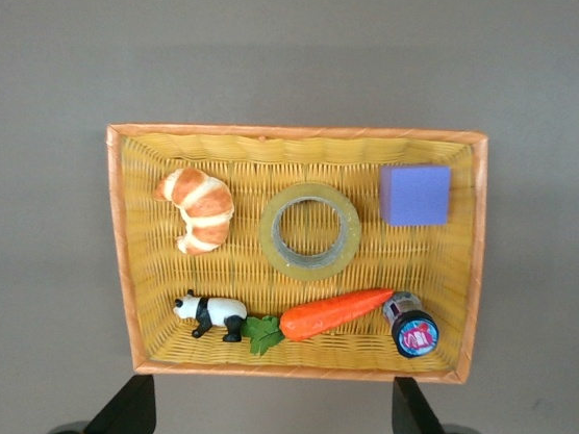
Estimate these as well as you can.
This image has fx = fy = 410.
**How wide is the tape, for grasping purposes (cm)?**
Around 11.2 cm, I'd say.

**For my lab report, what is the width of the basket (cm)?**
28.0 cm

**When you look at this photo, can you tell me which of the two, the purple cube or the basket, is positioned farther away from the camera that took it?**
The basket, I'd say.

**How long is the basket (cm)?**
About 39.9 cm, I think.

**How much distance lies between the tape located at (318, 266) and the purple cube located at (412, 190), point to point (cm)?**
13.2 cm

